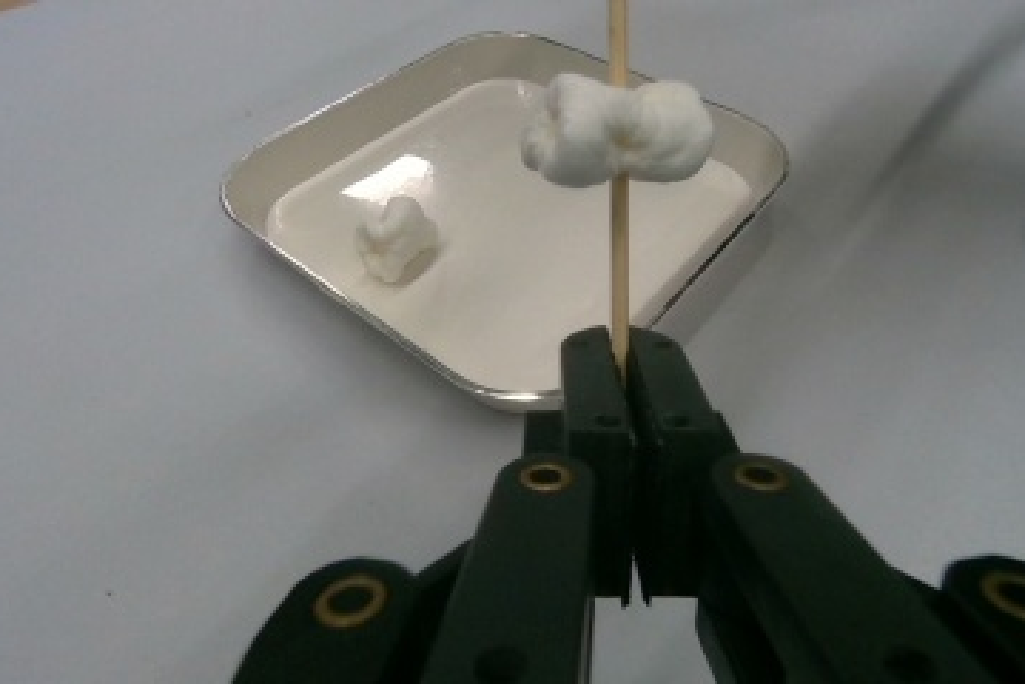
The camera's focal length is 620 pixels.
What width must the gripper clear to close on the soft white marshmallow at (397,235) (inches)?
0.6 inches.
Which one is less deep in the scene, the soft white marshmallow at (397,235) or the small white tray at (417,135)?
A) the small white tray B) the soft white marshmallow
B
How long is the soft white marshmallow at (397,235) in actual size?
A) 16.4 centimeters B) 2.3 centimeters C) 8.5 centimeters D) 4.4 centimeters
B
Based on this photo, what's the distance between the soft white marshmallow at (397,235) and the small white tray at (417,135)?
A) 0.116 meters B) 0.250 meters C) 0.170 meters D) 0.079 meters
D
